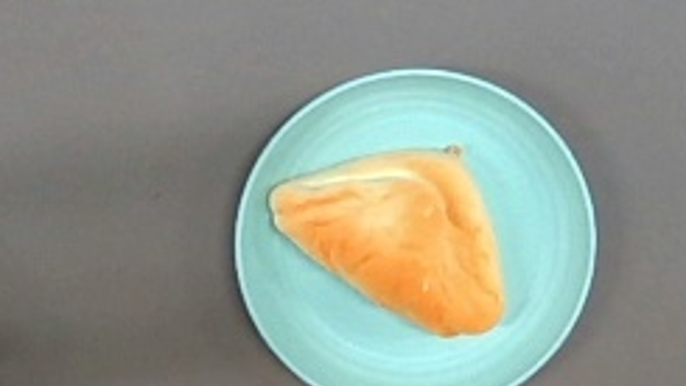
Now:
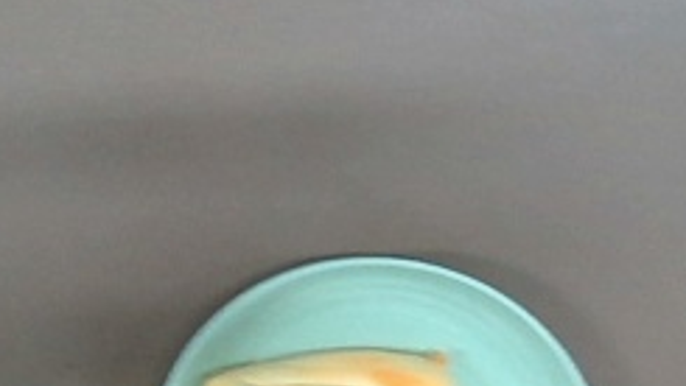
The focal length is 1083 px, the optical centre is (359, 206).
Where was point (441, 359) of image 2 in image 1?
[457, 151]
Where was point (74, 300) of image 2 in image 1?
[155, 141]
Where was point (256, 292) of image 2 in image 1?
[304, 112]
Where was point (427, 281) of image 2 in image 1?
[438, 88]
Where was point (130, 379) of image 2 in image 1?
[207, 200]
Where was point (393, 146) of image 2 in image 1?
out of view
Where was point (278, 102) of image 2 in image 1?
out of view
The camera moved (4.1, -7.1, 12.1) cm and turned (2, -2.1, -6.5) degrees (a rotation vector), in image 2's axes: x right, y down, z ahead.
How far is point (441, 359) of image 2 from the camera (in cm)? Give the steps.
Match in image 1: (457, 151)
Lens distortion: small
Corrected for the turn = (457, 151) rotated by (-2, 2.1, 6.5) degrees = (500, 202)
Shift in y = 202 - 359 = -157 px
Pixels from centre = 202 - 206 = -4 px
Depth = (focal length * move down - pixels from centre * move ahead) / shift = (1083 * (-7.1) - (-4) * 12.1) / (-157) = (-7689.3 - (-48.4)) / (-157) = -7640.9 / (-157) = 48.7 cm
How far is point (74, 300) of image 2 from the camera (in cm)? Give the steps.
Match in image 1: (155, 141)
Lens distortion: small
Corrected for the turn = (155, 141) rotated by (-2, 2.1, 6.5) degrees = (203, 159)
Shift in y = 159 - 300 = -141 px
Pixels from centre = 159 - 206 = -47 px
Depth = (focal length * move down - pixels from centre * move ahead) / shift = (1083 * (-7.1) - (-47) * 12.1) / (-141) = (-7689.3 - (-568.7)) / (-141) = -7120.6 / (-141) = 50.5 cm
